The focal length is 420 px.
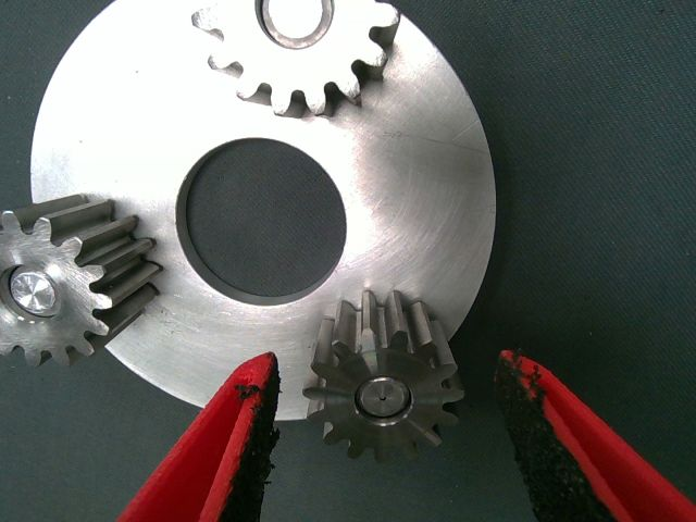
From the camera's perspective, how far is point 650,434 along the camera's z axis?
0.149m

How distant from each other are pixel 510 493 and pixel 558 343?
0.064 meters

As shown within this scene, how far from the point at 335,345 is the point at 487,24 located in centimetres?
9.6

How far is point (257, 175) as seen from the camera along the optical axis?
126 mm

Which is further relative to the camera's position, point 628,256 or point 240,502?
point 628,256

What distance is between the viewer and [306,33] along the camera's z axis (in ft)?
0.294

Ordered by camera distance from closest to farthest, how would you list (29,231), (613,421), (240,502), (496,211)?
1. (240,502)
2. (29,231)
3. (496,211)
4. (613,421)

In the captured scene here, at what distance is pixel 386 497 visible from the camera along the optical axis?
0.526 ft

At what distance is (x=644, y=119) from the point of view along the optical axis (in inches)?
4.79

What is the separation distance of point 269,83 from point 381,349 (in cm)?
6.6

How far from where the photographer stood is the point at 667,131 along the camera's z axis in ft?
0.402

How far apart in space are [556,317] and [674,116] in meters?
0.069

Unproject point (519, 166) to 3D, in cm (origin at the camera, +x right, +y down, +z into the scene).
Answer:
(5.0, -2.7, 12.5)

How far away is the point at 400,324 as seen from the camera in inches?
4.20

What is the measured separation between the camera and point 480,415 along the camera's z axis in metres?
0.149

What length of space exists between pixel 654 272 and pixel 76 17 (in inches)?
7.47

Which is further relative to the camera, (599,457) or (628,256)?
(628,256)

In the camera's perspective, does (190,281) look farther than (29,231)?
Yes

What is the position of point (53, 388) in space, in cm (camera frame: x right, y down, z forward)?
(-10.8, 4.8, 14.9)

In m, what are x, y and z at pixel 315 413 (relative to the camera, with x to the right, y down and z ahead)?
(-0.010, 0.041, 0.107)

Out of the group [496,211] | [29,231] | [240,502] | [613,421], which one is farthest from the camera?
[613,421]

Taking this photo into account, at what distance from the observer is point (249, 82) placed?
0.091 meters

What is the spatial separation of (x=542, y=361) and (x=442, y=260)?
0.177 ft
